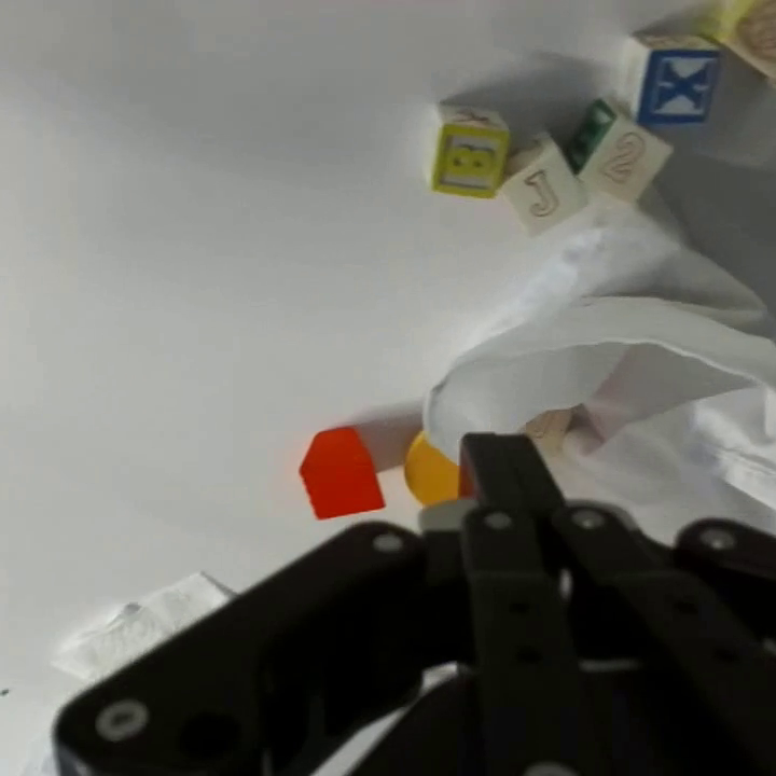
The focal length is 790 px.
If a robot sorting these two by position mixed up its rule and ordered them left-to-right instead of right-to-left, which comes first, the wooden block at column 475, row 138 or the red block at column 341, row 488? Answer: The red block.
If you reflected this image in a mirror held along its side edge, would the reflection show the red block at column 341, row 488 to the right or left of the wooden block at column 475, row 138? Answer: Right.
If fog creeps into the image from the bottom edge, which of the red block at column 341, row 488 or the wooden block at column 475, row 138 is swallowed first? Answer: The red block.
Which of the wooden block at column 475, row 138 or the red block at column 341, row 488 has the larger y coordinate if y increases downward in the image? Answer: The red block.
